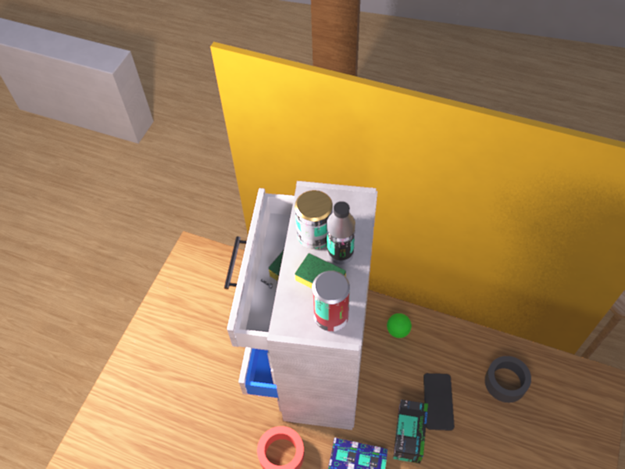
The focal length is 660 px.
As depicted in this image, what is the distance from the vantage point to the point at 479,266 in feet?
7.178

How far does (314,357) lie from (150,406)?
608 millimetres

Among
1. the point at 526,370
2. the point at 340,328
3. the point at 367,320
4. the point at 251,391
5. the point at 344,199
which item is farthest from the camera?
the point at 367,320

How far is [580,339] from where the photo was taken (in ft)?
7.626

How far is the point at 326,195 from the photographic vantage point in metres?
1.274

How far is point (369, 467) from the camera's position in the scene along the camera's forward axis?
1.541 meters

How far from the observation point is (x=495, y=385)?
1.623 meters

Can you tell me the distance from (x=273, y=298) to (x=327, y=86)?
2.186ft

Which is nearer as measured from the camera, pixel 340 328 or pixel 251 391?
pixel 340 328

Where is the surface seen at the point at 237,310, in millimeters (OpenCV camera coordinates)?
(-147, 149, 1281)

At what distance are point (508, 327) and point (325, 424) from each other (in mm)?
1085

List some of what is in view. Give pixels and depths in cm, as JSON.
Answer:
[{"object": "ball", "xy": [399, 325], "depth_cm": 170.4}, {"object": "phone", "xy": [438, 401], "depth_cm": 164.6}, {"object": "can", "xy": [312, 218], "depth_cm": 124.6}]

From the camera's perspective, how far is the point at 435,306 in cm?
250.5

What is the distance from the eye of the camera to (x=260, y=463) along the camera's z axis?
1.560 metres

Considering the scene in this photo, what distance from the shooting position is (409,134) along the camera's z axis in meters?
1.795

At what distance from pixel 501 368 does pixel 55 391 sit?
71.53 inches

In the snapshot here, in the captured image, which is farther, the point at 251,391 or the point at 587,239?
the point at 587,239

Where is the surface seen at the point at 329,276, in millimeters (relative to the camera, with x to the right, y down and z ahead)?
(30, 74, 1162)
